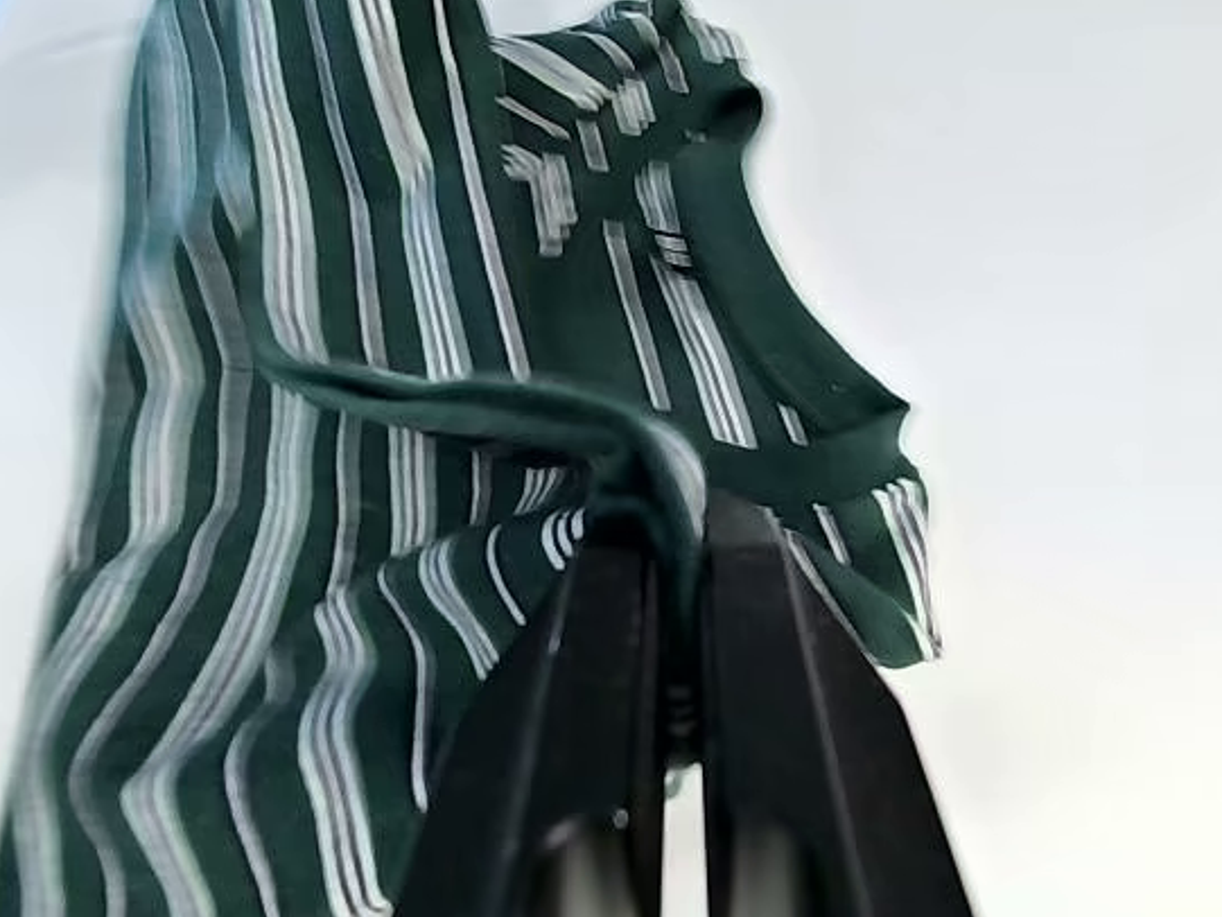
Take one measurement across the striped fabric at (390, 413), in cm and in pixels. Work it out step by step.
Physical span ≈ 26.3 cm
Edge pixels: (103, 363), (924, 508)
Apparent span = √((924 − 103)² + (508 − 363)²) = 834 px
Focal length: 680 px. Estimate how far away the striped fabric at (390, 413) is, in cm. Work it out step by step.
Distance from the camera = focal length × physical span / apparent span = 680 × 26.3 / 834 = 21.4 cm
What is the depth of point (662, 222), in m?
0.23
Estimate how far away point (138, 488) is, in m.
0.20
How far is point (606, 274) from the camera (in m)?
0.21
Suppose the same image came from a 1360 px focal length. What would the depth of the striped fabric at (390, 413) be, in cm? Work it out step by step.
Distance from the camera = focal length × physical span / apparent span = 1360 × 26.3 / 834 = 42.9 cm
